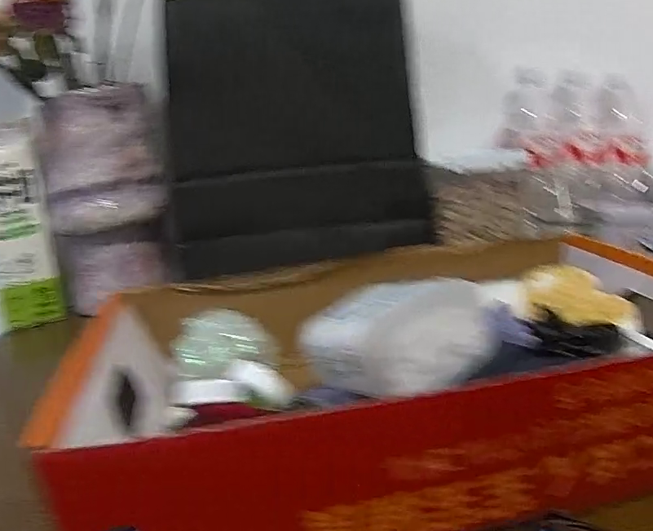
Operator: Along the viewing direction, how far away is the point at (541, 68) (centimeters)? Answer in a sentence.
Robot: The distance between the lens and the point at (541, 68) is 71.4 cm.
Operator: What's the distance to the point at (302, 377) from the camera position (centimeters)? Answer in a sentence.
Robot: From where the picture was taken, the point at (302, 377) is about 39.8 cm away.
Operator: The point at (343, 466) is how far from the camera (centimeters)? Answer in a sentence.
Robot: The point at (343, 466) lies at roughly 19.1 cm from the camera.
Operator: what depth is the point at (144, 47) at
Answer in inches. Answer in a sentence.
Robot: From the viewpoint of this photo, the point at (144, 47) is 26.7 in away.
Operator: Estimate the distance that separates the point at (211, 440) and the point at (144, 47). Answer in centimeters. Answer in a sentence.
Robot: distance from the point at (211, 440) to the point at (144, 47) is roughly 61.8 cm
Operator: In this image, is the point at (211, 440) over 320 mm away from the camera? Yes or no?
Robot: No
